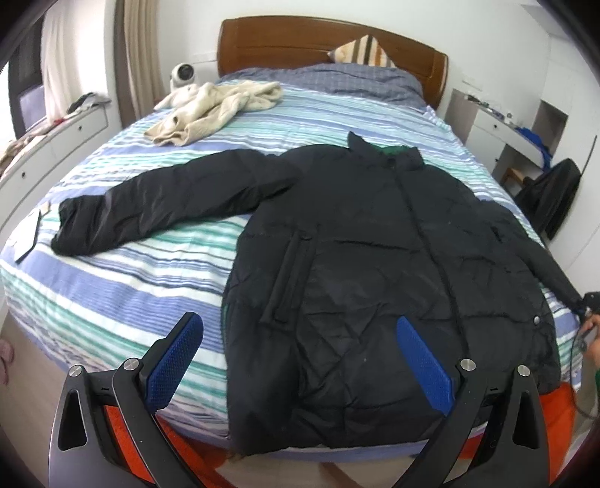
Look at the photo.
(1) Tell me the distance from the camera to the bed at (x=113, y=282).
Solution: 0.233 m.
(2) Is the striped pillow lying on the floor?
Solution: No, it's on the bed
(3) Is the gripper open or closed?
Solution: Open
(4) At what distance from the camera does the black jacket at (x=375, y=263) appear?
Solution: Maybe 0.265 m.
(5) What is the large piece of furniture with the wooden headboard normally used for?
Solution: Sleeping on
